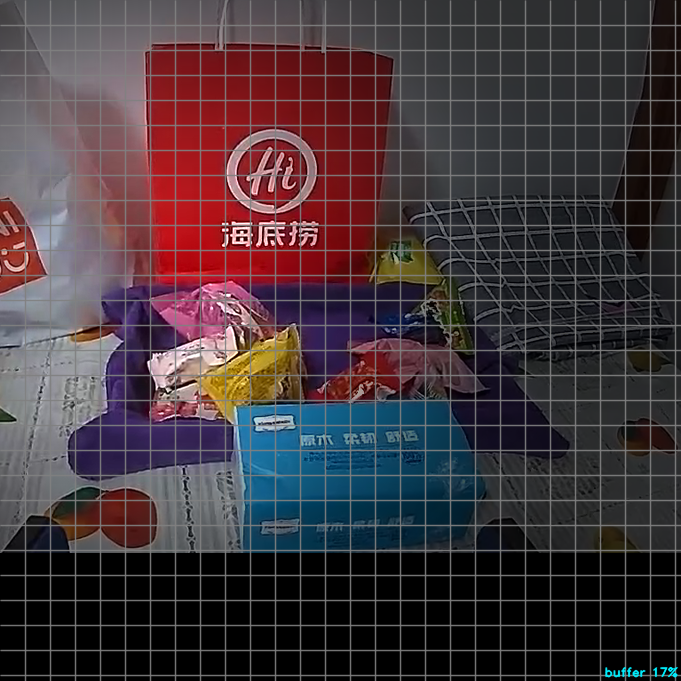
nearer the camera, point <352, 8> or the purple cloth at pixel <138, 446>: The purple cloth at pixel <138, 446>.
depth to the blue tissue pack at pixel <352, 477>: 0.308 m.
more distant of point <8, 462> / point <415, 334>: Point <415, 334>.
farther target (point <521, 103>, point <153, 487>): Point <521, 103>.
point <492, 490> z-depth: 0.388 m.
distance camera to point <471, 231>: 0.658 m.
